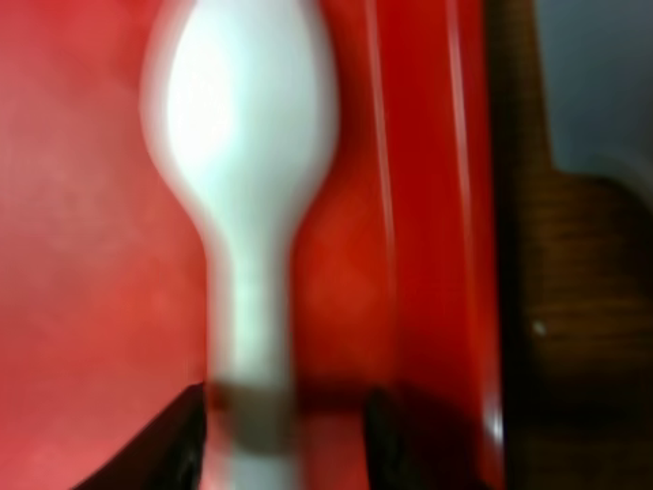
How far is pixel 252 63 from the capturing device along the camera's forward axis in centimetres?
7.9

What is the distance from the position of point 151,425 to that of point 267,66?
0.065 m

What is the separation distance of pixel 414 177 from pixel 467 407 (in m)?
0.046

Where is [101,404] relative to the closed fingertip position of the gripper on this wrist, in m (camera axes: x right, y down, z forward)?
(-0.046, 0.005, 0.008)

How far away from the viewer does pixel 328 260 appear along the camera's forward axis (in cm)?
9.3

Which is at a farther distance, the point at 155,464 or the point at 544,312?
the point at 544,312

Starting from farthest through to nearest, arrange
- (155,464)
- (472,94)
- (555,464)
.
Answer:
1. (555,464)
2. (472,94)
3. (155,464)

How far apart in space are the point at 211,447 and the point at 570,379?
0.079 metres

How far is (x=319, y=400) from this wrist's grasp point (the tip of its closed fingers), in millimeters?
8

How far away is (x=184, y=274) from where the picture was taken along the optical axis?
0.098 metres

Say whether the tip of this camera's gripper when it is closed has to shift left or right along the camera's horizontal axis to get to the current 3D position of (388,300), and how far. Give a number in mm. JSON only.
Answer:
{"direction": "right", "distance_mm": 22}

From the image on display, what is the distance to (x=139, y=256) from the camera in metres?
0.097

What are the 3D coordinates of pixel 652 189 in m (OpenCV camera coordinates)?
(0.064, -0.011, 0.092)

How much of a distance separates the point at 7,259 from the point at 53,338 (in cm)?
2.2

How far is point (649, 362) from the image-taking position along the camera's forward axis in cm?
9.9

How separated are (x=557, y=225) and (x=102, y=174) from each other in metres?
0.098

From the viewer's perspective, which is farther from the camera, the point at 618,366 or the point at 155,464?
the point at 618,366

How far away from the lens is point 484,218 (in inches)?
3.30

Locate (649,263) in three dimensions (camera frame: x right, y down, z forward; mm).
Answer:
(65, 4, 95)

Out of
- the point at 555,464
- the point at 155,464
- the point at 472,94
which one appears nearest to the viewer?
the point at 155,464

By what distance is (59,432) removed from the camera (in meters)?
0.104

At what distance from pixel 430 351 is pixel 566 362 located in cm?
3.2

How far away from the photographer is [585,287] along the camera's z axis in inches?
3.80

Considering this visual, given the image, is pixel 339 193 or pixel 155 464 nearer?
pixel 155 464

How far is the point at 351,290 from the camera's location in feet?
0.312

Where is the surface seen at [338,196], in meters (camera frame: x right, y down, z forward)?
(0.002, -0.010, 0.091)
